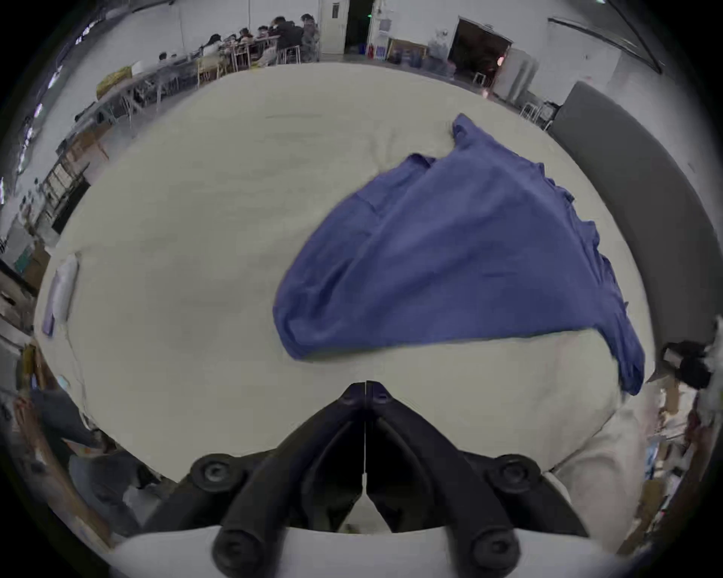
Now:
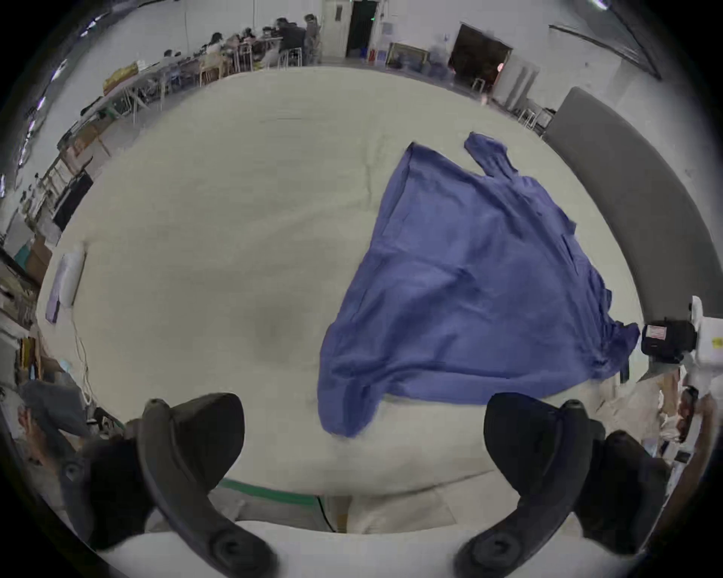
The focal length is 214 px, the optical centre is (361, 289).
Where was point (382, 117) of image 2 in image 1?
[387, 113]
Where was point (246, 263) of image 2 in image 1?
[239, 283]
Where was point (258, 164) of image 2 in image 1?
[253, 165]
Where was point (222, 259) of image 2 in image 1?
[213, 277]
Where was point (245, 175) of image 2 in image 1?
[238, 178]
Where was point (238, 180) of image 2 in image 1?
[231, 183]
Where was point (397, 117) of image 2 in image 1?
[402, 113]
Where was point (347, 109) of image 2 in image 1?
[349, 105]
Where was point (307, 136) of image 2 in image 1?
[307, 133]
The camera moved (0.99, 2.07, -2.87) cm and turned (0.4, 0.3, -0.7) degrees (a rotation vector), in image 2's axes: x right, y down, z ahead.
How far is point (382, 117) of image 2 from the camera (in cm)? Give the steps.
Same point in image 1: (387, 113)
Lens distortion: too large to triangulate
Estimated depth ≈ 38.9 cm
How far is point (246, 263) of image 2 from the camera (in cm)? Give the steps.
Same point in image 1: (239, 283)
Lens distortion: too large to triangulate
Estimated depth ≈ 19.8 cm
